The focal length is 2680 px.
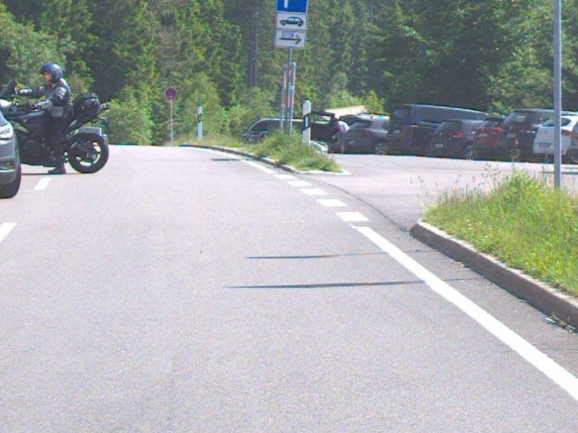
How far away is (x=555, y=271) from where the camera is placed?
1826 centimetres

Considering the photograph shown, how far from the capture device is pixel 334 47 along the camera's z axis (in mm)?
50448

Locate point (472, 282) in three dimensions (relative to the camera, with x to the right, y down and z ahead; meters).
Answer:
(1.32, 0.48, 19.30)

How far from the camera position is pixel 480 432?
1146 cm

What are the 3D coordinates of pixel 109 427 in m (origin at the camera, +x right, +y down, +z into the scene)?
(-0.77, 0.90, 11.48)

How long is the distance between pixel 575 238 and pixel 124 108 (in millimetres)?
21983

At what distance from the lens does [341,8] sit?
50.5 meters

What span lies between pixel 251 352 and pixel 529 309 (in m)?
3.25

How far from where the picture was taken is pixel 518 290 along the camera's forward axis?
18.8m

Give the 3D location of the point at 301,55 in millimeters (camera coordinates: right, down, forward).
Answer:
(242, -3025, 50436)

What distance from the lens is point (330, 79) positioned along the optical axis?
4489cm

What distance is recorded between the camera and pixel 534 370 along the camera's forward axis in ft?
45.1

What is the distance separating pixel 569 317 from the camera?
16.6m

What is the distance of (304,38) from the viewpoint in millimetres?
50537
